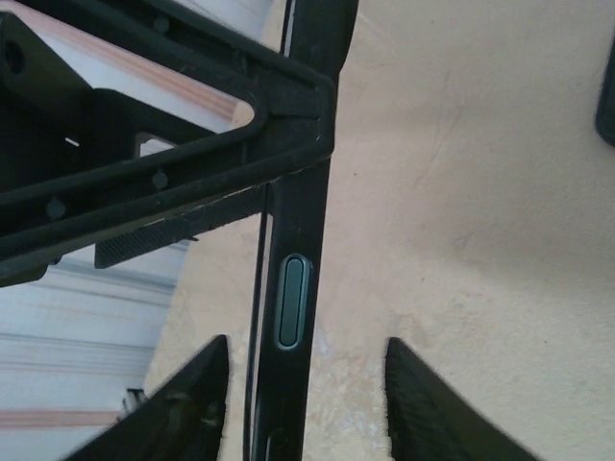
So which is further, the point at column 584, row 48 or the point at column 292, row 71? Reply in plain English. I'd go with the point at column 584, row 48.
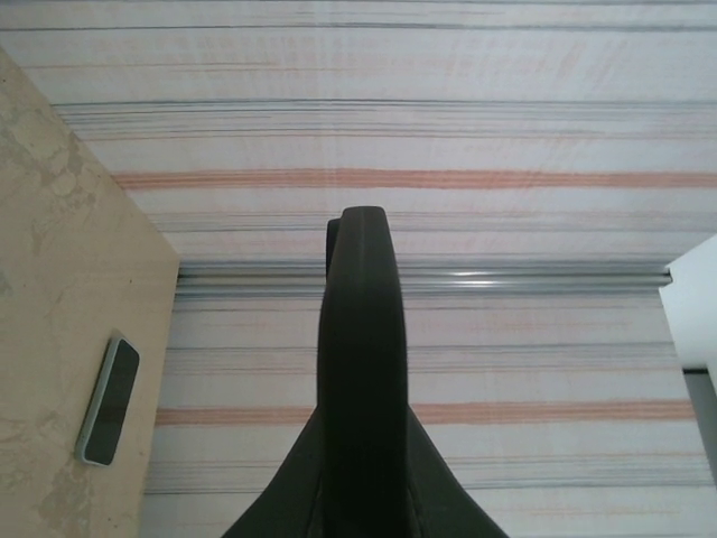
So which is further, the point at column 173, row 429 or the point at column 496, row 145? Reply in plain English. I'd go with the point at column 173, row 429.
